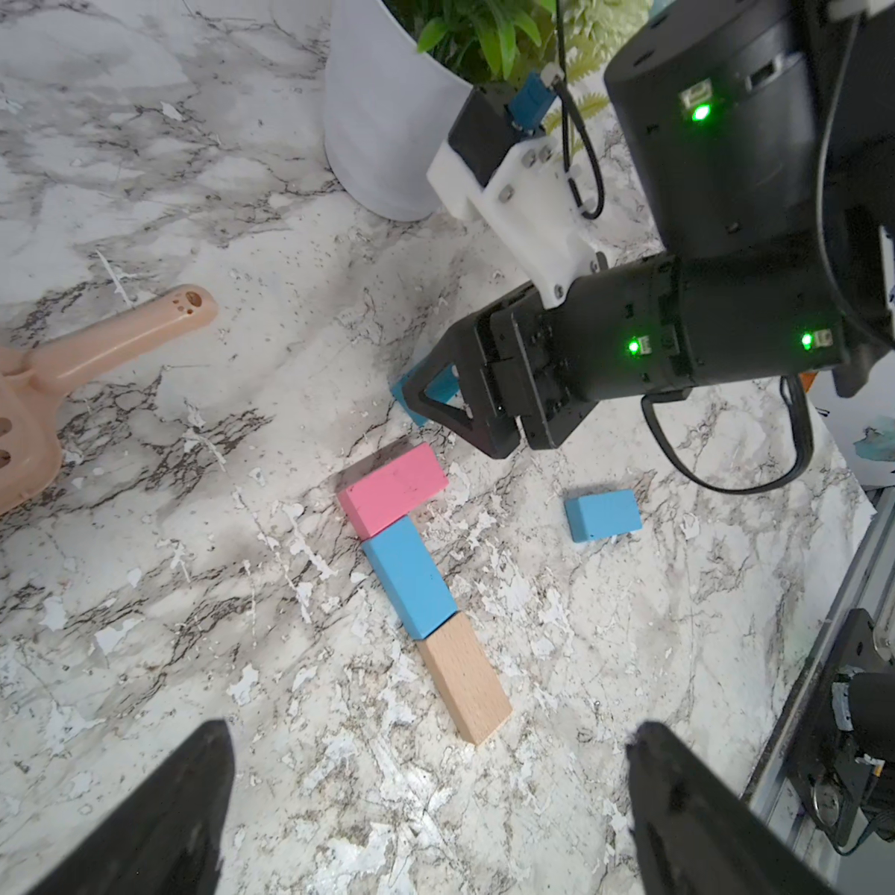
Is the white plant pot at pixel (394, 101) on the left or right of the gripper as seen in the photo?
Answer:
left
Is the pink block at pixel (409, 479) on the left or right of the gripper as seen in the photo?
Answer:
left
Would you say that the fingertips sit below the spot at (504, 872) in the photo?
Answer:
no
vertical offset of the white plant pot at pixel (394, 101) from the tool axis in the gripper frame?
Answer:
up: 12.5 centimetres
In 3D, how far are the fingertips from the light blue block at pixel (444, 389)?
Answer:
21.1 centimetres
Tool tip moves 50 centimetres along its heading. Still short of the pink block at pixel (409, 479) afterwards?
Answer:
no
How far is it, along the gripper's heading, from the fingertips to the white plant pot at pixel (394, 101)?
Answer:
25.6 centimetres
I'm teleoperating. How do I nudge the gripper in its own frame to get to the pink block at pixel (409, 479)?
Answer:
left: 1.1 centimetres, down: 5.5 centimetres and forward: 19.2 centimetres
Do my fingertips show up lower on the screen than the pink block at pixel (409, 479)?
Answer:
yes
